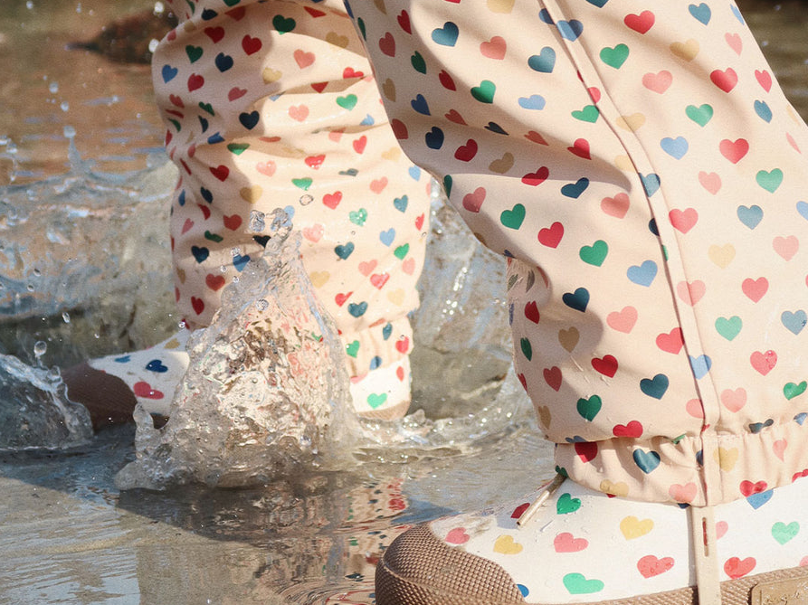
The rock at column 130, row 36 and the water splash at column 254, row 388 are 102 centimeters apart.
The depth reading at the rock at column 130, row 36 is 181 centimeters.
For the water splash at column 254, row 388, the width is 10 centimeters.
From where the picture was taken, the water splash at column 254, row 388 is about 84 centimeters away.
